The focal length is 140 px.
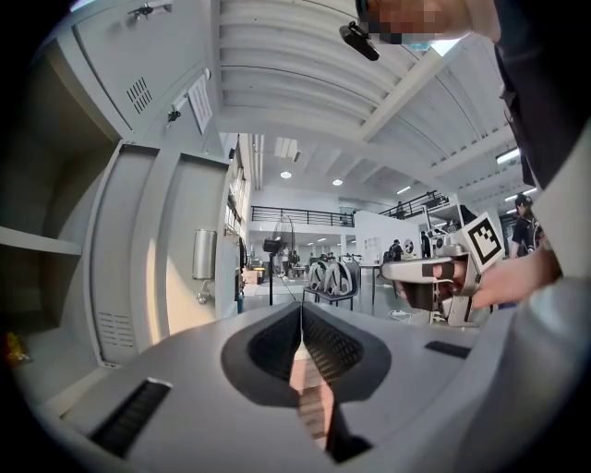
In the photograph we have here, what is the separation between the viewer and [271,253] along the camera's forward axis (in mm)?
1651

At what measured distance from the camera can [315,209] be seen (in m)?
6.338

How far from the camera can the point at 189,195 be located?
222mm

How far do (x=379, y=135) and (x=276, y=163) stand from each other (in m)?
4.244

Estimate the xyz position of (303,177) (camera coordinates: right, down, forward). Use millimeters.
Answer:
(214, -2537, 5872)

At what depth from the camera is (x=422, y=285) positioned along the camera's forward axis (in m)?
0.156

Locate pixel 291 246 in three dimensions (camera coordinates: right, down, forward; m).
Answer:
(-0.075, 0.115, 1.463)

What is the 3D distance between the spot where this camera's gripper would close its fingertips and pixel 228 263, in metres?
1.042

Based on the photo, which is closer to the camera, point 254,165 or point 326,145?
point 326,145

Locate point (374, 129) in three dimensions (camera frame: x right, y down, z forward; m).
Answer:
(0.939, -1.310, 1.356)

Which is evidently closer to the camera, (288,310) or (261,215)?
(288,310)

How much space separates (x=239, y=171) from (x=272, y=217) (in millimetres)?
2432

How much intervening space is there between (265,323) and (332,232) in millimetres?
6019

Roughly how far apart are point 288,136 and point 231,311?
1.960 metres

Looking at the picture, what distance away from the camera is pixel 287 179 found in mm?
5967

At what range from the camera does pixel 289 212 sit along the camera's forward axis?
245.23 inches

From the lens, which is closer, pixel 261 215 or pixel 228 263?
pixel 228 263

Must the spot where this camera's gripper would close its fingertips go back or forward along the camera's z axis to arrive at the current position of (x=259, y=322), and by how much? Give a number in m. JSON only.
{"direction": "back", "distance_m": 0.039}

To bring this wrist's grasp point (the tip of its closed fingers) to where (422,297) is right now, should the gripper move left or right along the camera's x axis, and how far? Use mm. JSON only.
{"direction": "right", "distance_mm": 174}

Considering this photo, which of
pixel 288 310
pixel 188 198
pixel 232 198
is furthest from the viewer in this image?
pixel 232 198

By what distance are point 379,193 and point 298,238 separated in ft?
13.797

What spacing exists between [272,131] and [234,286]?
1.771 meters

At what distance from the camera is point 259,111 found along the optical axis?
129.7cm

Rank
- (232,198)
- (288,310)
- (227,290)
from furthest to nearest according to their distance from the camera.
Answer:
1. (232,198)
2. (227,290)
3. (288,310)

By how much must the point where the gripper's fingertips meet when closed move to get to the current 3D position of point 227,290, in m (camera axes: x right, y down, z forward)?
(-0.535, 0.358, 0.823)

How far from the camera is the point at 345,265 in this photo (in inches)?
66.42

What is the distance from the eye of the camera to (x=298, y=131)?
148.2 cm
